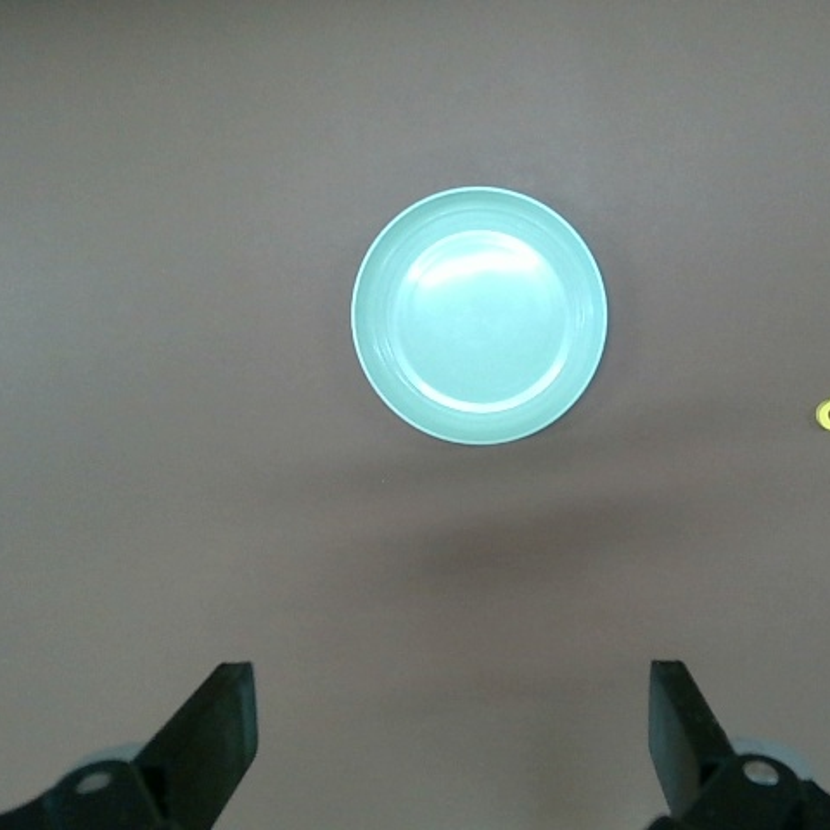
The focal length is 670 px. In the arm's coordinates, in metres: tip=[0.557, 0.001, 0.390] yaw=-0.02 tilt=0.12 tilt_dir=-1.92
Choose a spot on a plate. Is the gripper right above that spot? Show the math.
Plate: at (478, 293)
Spot straight below the gripper: (502, 403)
Offset right in the image ~ -0.018 m
Offset up in the image ~ 0.089 m
Image right, in the arm's axes = (cos(yaw), sin(yaw)) = (cos(-0.02), sin(-0.02)) = (1.000, -0.020)
Image up, in the arm's axes = (-sin(yaw), cos(yaw)) = (0.020, 1.000)
Move = offset right * image right + offset up * image up = -0.018 * (1.000, -0.020) + 0.089 * (0.020, 1.000) = (-0.016, 0.089) m
New position = tip + move = (0.557, 0.001) + (-0.016, 0.089) = (0.541, 0.090) m
Length of the move = sqrt((-0.016)**2 + 0.089**2) = 0.090 m
Lined up (within 0.02 m)? 0.090 >= 0.02, so no
